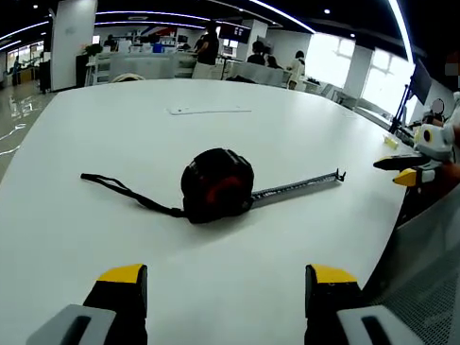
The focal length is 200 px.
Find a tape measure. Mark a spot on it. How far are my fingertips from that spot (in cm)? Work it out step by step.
Where the fingertips would meet: at (241, 270), depth ≈ 11.6 cm
Tape measure: at (217, 181), depth ≈ 20.8 cm
Ahead = object depth - fingertip depth = 20.8 - 11.6 = 9.2 cm
Right of the fingertips ≈ -2.2 cm
Down from the fingertips ≈ -5.4 cm
Total distance = √(ahead² + right² + down²) = √(9.2² + (-2.2)² + (-5.4)²) = 10.9 cm
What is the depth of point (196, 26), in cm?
572.9
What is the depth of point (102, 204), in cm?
22.3
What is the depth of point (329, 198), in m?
0.341
